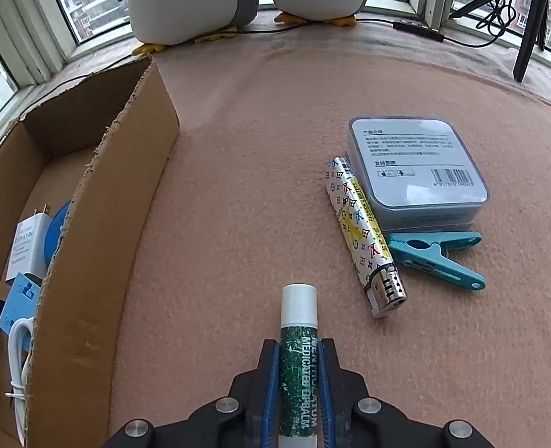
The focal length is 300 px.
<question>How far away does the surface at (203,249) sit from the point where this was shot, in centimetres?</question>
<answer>15.6 cm</answer>
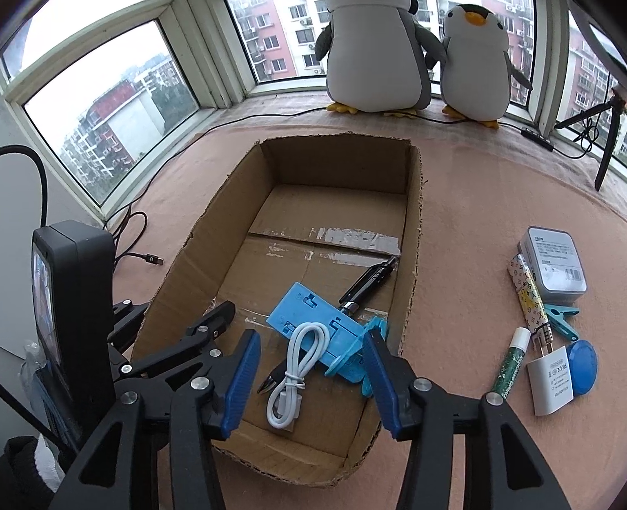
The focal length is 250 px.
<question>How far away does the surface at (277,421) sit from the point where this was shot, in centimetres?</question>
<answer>13.7 cm</answer>
